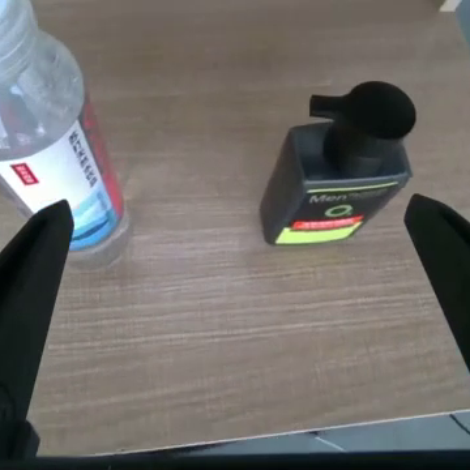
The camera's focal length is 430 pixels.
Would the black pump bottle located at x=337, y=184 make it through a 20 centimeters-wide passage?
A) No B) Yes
B) Yes
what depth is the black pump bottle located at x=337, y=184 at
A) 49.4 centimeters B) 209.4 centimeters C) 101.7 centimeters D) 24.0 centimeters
D) 24.0 centimeters
